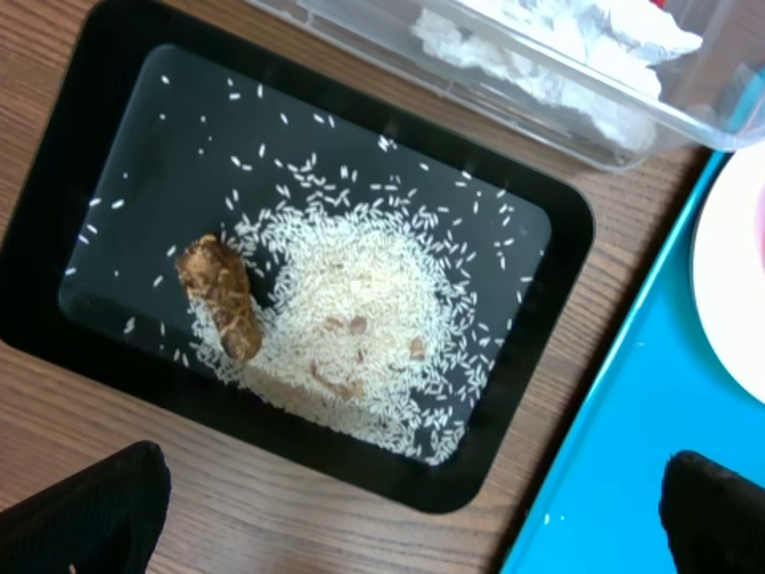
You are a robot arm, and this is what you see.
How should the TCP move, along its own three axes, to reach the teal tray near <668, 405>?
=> Right 0.151 m, down 0.127 m and forward 0.176 m
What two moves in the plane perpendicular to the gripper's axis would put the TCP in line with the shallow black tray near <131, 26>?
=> Left 0.145 m and up 0.077 m
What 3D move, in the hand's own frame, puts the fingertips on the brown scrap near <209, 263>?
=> Left 0.108 m, down 0.035 m and forward 0.176 m
